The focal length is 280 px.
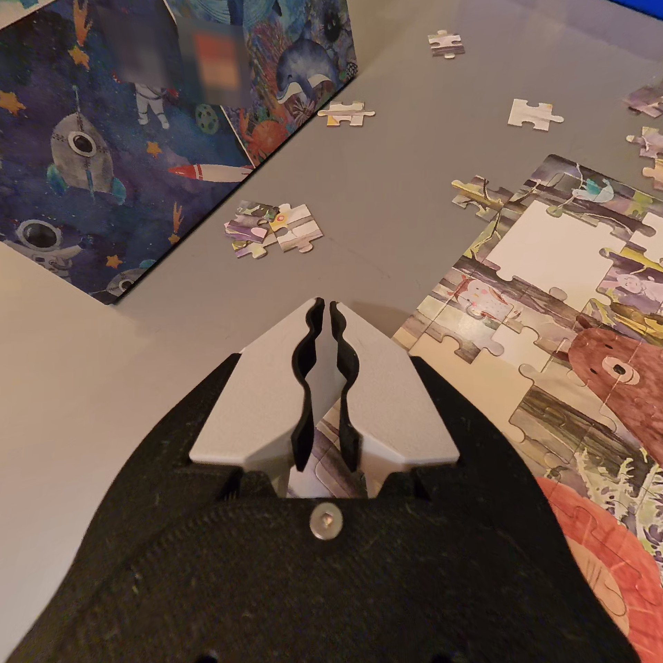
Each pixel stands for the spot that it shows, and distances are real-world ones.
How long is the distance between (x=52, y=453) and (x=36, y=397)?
0.125 feet

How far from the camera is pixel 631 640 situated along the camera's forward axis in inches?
4.52

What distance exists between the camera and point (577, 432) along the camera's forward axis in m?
0.145

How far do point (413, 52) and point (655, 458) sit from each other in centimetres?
37.6

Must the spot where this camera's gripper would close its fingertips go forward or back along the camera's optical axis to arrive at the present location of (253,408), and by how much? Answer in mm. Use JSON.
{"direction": "back", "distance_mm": 76}

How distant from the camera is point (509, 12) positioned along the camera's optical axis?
0.292 meters

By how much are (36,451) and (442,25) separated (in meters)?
0.499

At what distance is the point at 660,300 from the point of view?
16.8 cm

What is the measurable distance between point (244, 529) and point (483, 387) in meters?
0.147

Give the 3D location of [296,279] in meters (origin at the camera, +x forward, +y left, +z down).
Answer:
(0.190, 0.024, -0.036)

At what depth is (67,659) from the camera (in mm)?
37

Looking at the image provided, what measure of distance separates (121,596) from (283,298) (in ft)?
0.513

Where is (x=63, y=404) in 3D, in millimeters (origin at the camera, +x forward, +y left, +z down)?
(167, 161, 44)

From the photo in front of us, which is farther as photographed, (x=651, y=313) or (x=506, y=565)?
(x=651, y=313)

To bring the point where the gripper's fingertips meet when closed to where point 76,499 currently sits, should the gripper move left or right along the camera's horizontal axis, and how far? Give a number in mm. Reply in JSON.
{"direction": "left", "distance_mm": 135}

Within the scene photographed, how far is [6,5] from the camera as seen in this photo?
0.383 feet

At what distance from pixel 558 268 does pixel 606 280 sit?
28 millimetres

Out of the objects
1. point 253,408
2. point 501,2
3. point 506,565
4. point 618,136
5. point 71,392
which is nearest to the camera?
point 506,565

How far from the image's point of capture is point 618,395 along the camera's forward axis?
0.150 m

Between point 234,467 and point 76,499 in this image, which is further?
point 76,499

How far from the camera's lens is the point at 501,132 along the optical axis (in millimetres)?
229

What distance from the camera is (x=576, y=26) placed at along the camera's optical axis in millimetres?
276

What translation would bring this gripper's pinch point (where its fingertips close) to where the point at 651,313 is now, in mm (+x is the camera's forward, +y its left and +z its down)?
(12, -190, 4)

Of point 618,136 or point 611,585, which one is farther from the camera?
point 618,136

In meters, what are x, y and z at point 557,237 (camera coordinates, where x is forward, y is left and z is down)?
(0.189, -0.154, -0.064)

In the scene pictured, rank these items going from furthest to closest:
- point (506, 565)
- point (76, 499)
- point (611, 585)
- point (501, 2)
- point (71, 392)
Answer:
point (501, 2)
point (71, 392)
point (76, 499)
point (611, 585)
point (506, 565)

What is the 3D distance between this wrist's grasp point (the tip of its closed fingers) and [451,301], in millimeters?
80
